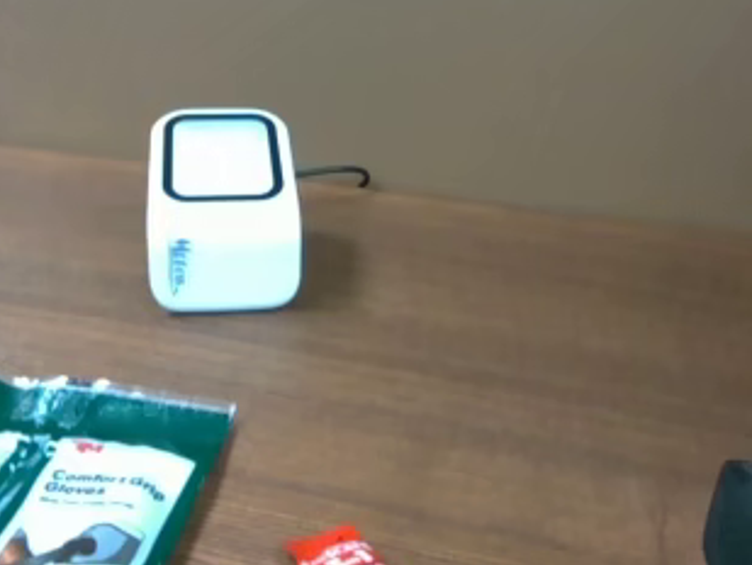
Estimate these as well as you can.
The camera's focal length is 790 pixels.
Question: If the white cube barcode scanner were slid straight up to the top edge of the photo, would it still be in the left half?
Answer: yes

Question: Shifting the white cube barcode scanner which way, left or right in the camera view, would widen the horizontal gap between it and the packet at column 79, row 456?
Answer: right

Question: If a scanner read this picture from top to bottom, which of the white cube barcode scanner or the packet at column 79, row 456 would get scanned first?
Answer: the white cube barcode scanner

Question: Would a coin placed midway between the red sachet at column 322, row 551 and the packet at column 79, row 456 be on the left of the packet at column 79, row 456 in the photo?
Answer: no

